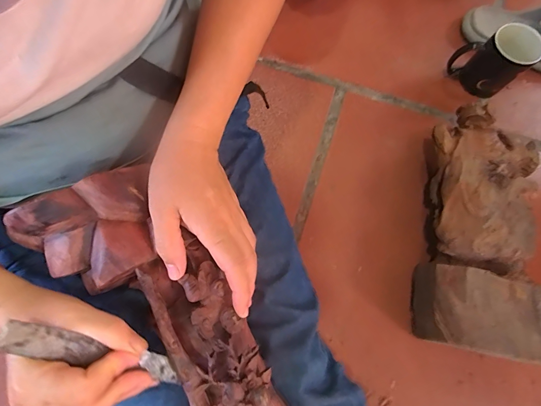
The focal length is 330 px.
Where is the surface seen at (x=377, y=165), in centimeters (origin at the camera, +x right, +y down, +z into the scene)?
(18.7, -6.6, 60.3)

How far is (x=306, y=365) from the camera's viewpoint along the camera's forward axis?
1.042 ft

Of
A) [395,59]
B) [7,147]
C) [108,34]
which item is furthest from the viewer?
[395,59]

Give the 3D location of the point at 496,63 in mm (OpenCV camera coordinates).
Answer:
(371, -231, 581)

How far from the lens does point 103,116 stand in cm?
27.3

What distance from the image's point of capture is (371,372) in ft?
1.628

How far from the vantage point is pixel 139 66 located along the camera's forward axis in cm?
26.9

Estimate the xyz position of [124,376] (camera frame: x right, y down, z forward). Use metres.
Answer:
(-0.108, 0.128, 0.238)

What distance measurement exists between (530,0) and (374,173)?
1.653ft

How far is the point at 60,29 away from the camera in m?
0.176

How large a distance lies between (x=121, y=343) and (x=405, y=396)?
0.429 metres

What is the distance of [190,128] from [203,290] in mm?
133

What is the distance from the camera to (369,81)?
63.8 cm

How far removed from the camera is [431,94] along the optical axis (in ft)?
2.085

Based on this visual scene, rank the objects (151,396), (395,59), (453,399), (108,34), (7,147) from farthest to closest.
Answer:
(395,59) → (453,399) → (151,396) → (7,147) → (108,34)

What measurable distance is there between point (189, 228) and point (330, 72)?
506 mm

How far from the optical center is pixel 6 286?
25.0 centimetres

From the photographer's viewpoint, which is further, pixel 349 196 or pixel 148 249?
pixel 349 196

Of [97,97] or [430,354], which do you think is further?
[430,354]

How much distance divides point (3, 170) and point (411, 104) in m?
0.628

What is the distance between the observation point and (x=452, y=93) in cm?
64.8

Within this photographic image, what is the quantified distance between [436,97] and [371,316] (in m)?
0.413

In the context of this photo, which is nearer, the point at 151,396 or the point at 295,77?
the point at 151,396
